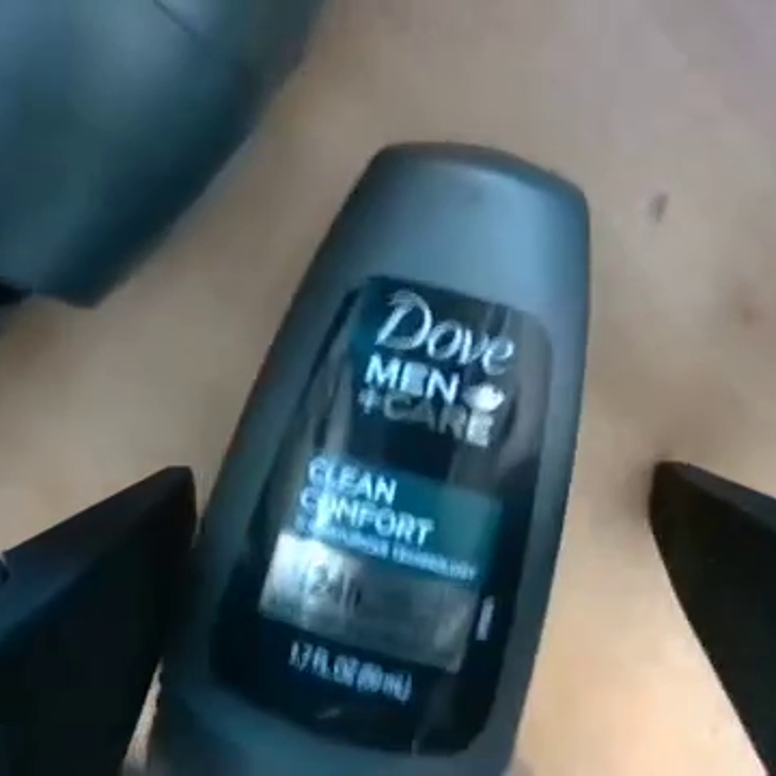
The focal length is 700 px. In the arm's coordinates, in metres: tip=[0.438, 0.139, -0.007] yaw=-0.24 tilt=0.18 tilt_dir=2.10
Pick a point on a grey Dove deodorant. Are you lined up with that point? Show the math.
Grey Dove deodorant: pixel (386, 466)
Where the gripper would land: (443, 508)
Offset right in the image ≈ -0.006 m
Offset up in the image ≈ 0.014 m
Image right, in the arm's axes = (cos(yaw), sin(yaw)) = (cos(-0.24), sin(-0.24)) = (0.971, -0.238)
Image up, in the arm's axes = (-sin(yaw), cos(yaw)) = (0.238, 0.971)
Move = offset right × image right + offset up × image up = -0.006 × (0.971, -0.238) + 0.014 × (0.238, 0.971) = (-0.002, 0.015) m
Target = tip + move = (0.438, 0.139) + (-0.002, 0.015) = (0.436, 0.154) m
Distance to move = √((-0.002)² + 0.015²) = 0.015 m
Lined up (within 0.02 m)? 0.015 < 0.02, so yes
